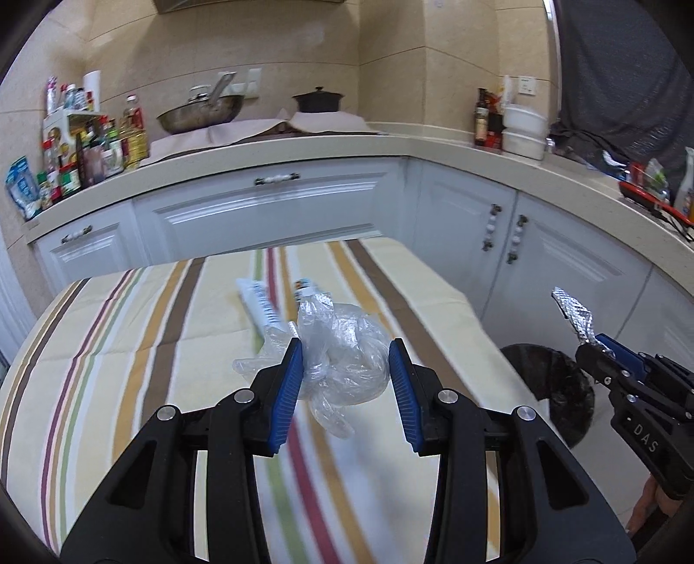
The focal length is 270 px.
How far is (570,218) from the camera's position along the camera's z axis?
37.1 centimetres

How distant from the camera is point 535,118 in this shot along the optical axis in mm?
638

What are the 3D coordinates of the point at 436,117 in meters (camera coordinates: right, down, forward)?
(0.317, -0.589, 0.800)

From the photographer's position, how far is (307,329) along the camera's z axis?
0.12 meters

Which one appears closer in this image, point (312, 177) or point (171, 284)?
point (171, 284)

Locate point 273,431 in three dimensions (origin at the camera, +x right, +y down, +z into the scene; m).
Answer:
(-0.021, 0.043, 0.066)

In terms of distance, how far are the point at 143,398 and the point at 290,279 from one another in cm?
25.3

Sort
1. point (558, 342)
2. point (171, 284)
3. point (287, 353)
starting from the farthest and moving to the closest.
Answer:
point (558, 342) → point (171, 284) → point (287, 353)

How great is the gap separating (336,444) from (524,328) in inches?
21.91

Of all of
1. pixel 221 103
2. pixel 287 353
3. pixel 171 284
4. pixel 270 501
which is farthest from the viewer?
pixel 221 103

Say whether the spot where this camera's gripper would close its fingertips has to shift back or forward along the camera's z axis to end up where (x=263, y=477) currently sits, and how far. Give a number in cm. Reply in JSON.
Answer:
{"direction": "forward", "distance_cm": 2.1}

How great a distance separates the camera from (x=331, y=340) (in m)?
0.12

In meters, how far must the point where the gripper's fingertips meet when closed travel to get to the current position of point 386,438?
0.11

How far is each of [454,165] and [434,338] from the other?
1.663 ft

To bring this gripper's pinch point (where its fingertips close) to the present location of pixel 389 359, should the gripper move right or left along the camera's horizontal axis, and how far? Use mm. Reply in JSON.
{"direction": "right", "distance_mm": 19}

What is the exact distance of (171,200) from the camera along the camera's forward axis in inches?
21.09

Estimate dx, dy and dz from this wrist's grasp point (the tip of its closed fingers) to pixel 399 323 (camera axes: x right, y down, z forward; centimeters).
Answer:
(5.8, 1.4, 16.9)

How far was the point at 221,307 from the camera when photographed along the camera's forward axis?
1.050 ft

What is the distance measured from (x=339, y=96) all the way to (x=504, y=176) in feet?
2.22

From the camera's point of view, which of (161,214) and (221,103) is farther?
(221,103)

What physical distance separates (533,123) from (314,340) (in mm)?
1032

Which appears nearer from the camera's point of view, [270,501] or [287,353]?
[287,353]

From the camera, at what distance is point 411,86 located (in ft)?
2.53

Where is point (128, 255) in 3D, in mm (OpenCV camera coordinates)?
(-582, -66, 528)

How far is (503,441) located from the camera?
0.196ft

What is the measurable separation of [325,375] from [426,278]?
0.30 meters

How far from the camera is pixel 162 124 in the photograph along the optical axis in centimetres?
59.9
